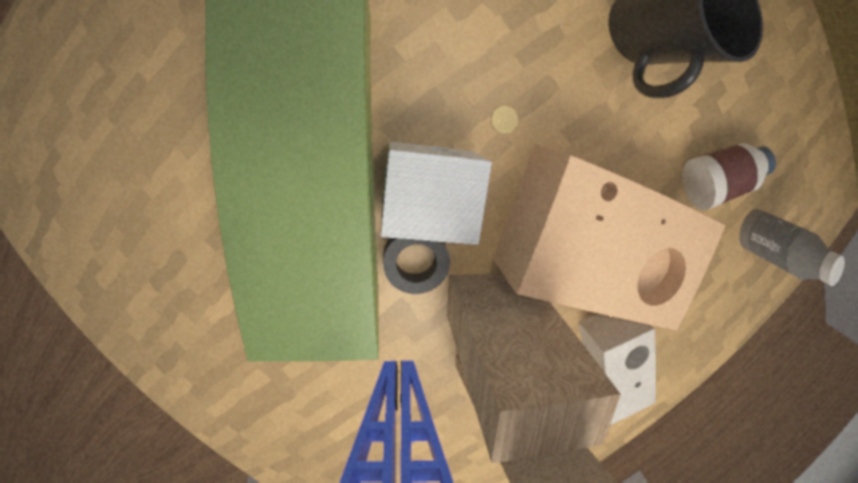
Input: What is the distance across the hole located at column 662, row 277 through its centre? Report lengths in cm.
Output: 5 cm
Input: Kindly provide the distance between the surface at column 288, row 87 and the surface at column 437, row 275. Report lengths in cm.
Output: 19 cm
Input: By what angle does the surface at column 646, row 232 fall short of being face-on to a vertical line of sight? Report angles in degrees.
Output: 0°
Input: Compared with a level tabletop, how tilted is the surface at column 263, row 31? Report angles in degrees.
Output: 0°
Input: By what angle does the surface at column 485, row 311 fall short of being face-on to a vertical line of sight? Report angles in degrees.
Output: 90°
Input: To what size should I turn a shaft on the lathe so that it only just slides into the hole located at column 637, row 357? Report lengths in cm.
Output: 3 cm
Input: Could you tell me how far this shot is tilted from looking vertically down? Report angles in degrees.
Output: 20°
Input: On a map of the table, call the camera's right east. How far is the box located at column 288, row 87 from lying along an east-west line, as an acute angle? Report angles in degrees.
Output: 90°
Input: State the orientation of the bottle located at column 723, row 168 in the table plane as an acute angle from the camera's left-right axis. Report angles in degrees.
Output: 17°
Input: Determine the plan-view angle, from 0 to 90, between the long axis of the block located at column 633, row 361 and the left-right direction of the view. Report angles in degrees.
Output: 71°
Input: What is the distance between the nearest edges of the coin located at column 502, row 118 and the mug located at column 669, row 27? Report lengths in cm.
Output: 10 cm
